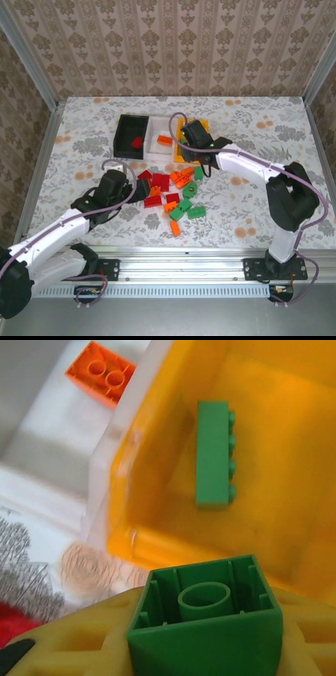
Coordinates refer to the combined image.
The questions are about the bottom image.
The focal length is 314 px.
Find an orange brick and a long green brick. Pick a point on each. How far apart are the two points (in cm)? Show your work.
Orange brick: at (101, 369), depth: about 21.8 cm
Long green brick: at (213, 452), depth: about 18.5 cm
Gap in the image plane: about 9.8 cm
Depth gap = 21.8 - 18.5 = 3.3 cm
Total distance = sqrt(gap in the image plane^2 + depth gap^2) = sqrt(9.8^2 + 3.3^2) = 10.3 cm
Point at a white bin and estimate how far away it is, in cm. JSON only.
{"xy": [37, 428], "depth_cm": 22.8}
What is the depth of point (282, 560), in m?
0.201
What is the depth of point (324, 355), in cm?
20.2
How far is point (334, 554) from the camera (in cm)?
15.4
